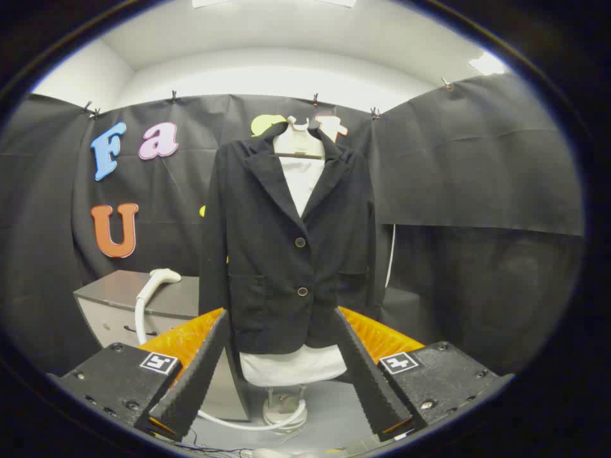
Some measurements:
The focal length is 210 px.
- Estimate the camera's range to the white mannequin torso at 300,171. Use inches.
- Roughly 19.3 inches.
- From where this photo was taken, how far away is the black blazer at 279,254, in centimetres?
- Close to 45.1 centimetres.
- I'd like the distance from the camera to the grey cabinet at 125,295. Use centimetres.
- That's 40.4 centimetres.
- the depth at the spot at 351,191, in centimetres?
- Roughly 51.3 centimetres from the viewpoint.
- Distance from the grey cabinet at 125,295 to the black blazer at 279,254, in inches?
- Around 20.0 inches, point to point.
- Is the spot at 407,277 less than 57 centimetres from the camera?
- nope
